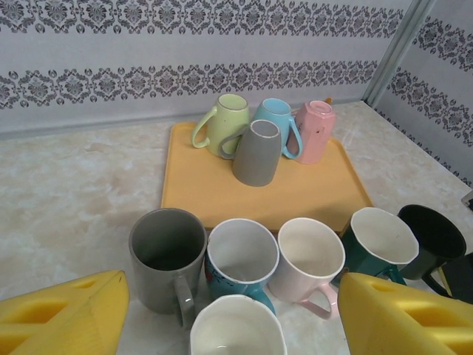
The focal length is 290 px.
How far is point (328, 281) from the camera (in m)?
0.32
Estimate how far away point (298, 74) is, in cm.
74.8
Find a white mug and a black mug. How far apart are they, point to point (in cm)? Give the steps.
White mug: pixel (311, 248), depth ≈ 38.2 cm
Black mug: pixel (442, 244), depth ≈ 40.7 cm
Gap across the image ≈ 19.4 cm
Depth gap = 40.7 - 38.2 = 2.5 cm
Distance = √(gap across the image² + depth gap²) = √(19.4² + 2.5²) = 19.6 cm
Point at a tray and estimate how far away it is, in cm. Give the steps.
Position in the image: (324, 191)
Edge pixels: (166, 171), (366, 193)
Size in pixels = √((366 - 166)² + (193 - 171)²) = 201 px
Real size ≈ 38.3 cm
Depth = focal length × real size / size in pixels = 290 × 38.3 / 201 = 55.3 cm
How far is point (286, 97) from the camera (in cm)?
78.7
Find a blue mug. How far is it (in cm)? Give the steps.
Position in the image: (273, 110)
Edge pixels: (261, 102), (302, 148)
Size in pixels = √((302 - 261)² + (148 - 102)²) = 62 px
Real size ≈ 12.1 cm
Depth = focal length × real size / size in pixels = 290 × 12.1 / 62 = 56.6 cm
